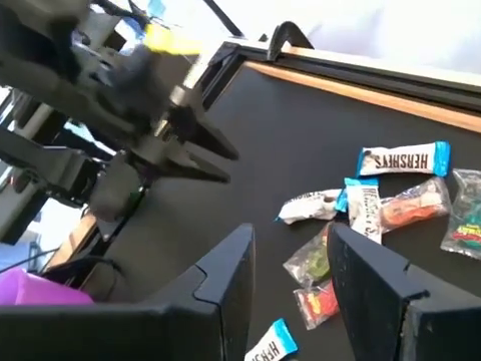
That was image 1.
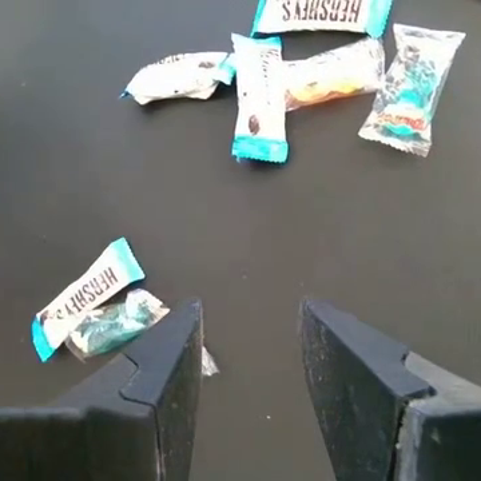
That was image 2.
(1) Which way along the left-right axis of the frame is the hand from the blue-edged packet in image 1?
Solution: left
